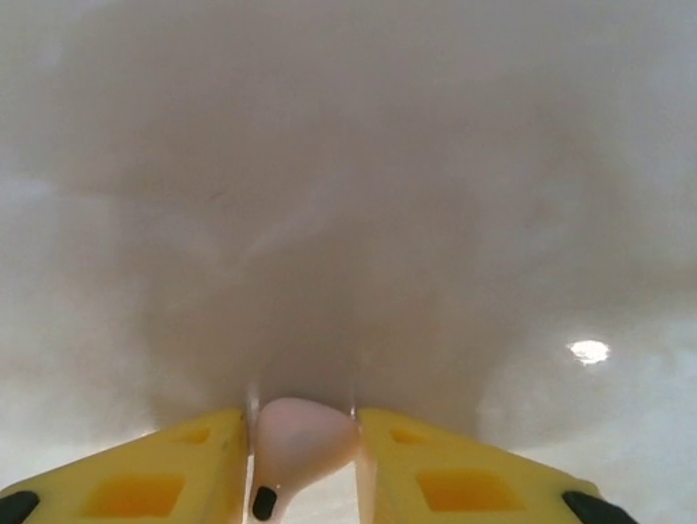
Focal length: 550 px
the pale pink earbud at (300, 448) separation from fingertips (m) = 0.008
